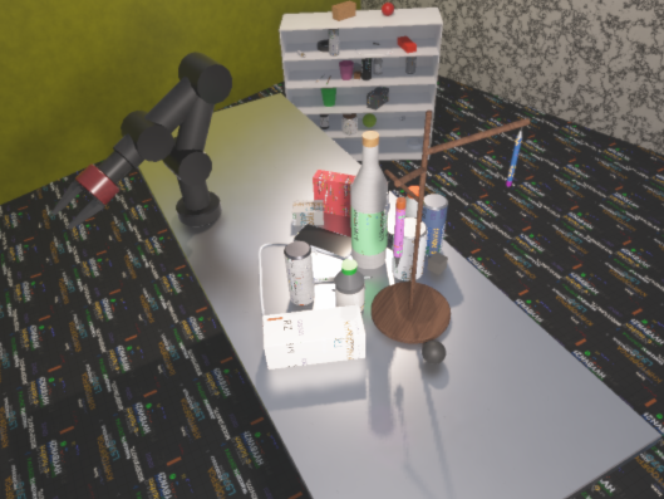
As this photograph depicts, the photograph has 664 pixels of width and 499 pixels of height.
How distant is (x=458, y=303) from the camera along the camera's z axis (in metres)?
1.076

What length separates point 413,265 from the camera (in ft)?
3.184

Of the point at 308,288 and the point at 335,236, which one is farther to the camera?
the point at 335,236

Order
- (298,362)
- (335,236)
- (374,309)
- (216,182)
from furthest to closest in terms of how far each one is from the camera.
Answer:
(216,182)
(335,236)
(374,309)
(298,362)

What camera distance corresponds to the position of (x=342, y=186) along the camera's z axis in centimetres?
124.3

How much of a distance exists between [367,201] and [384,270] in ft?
0.602

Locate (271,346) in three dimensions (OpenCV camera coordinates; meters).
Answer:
(-0.105, 0.168, 0.930)

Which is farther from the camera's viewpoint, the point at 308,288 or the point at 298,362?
the point at 308,288

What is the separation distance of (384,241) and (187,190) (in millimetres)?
476

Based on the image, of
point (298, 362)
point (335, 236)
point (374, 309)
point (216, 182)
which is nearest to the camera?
point (298, 362)

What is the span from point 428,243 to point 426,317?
0.615 feet

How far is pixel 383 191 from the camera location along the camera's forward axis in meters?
1.040

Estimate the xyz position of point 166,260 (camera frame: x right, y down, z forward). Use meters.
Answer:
(-0.802, 0.054, 2.582)

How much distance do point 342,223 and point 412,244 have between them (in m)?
0.267

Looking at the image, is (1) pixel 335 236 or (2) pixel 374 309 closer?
(2) pixel 374 309

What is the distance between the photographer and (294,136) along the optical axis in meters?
1.590

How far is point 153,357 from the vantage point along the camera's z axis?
2148mm

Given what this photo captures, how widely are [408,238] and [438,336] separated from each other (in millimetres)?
195

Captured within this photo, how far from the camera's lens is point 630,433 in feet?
2.818

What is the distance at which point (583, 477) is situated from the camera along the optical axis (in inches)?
31.82

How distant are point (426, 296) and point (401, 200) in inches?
14.11

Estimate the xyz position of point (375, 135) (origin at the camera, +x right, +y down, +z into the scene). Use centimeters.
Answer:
(8.0, -20.7, 98.6)

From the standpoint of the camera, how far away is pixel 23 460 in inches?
72.05
